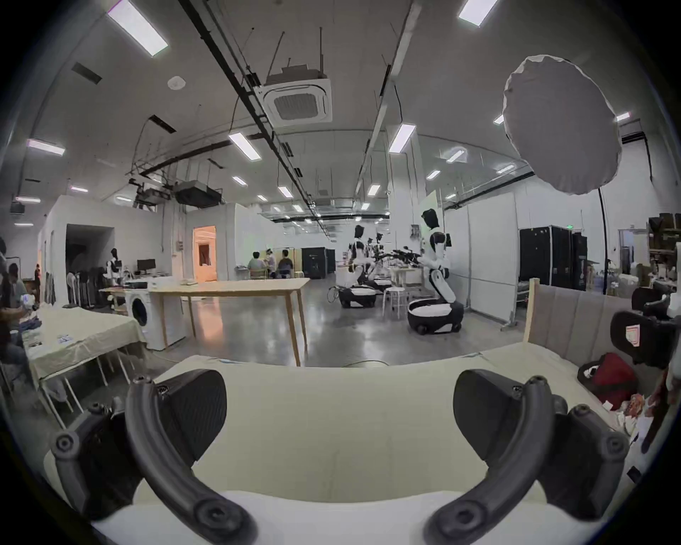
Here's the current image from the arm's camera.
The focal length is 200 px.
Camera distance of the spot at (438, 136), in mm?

About 5342 millimetres.

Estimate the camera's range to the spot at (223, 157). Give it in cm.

Its depth is about 601.6 centimetres.

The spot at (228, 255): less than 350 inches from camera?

Yes.

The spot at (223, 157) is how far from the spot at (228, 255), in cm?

Close to 385.7 centimetres.

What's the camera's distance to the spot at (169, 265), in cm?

The depth is 547.9 centimetres.

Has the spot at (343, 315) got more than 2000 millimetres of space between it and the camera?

Yes.

